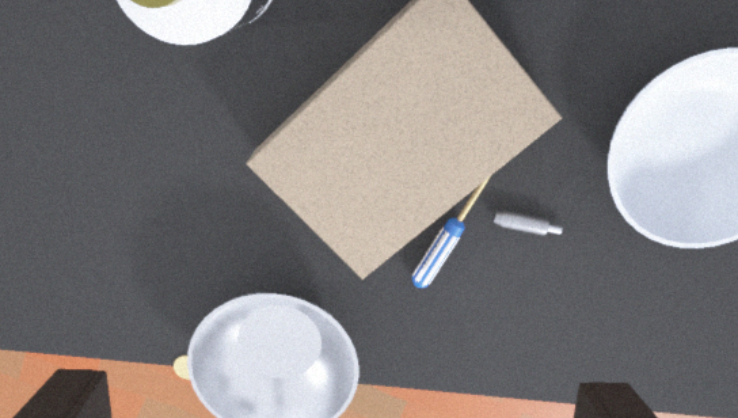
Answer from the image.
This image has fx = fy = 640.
Depth-wise, which is further back, the box at (404, 129) or the bowl at (273, 365)?
Answer: the bowl
What's the 3D distance the box at (404, 129) to the screwdriver at (442, 244)? Roughly is fine.
Answer: 9 cm
Estimate the distance that separates the coin at (181, 367) and the bowl at (273, 365). Roughly is fine.
Answer: 7 cm
I want to know how far point (731, 217) is from the camera. Roughly is fine.
Answer: 42 cm
quick q: the screwdriver at (442, 244) under 70 cm from the cam? Reply YES or NO.
Answer: YES
Give an estimate of the distance between point (428, 259) and the plug at (525, 223). Roughly is fine.
Answer: 7 cm
